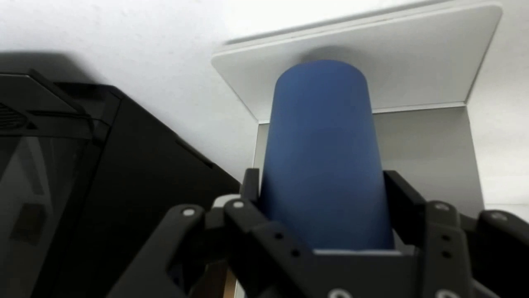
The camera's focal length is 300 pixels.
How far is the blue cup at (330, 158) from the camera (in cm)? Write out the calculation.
True size ≈ 6.1 cm
Edges: (263, 170), (378, 151)
Size in the image = √((378 - 263)² + (170 - 151)²) = 117 px
Depth = focal length · true size / size in the image = 300 · 6.1 / 117 = 15.6 cm
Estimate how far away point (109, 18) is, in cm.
22.8
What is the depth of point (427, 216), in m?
0.114
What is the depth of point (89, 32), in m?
0.243
